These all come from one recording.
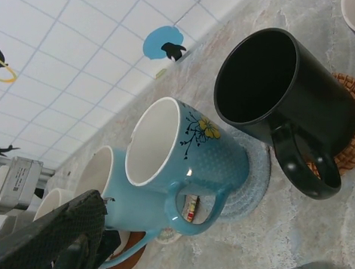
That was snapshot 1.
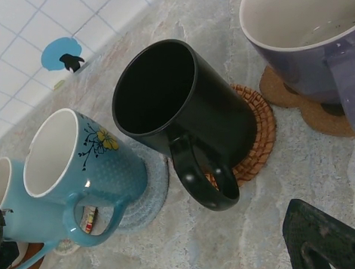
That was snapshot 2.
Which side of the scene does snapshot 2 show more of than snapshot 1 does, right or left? right
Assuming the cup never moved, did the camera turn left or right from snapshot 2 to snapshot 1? left
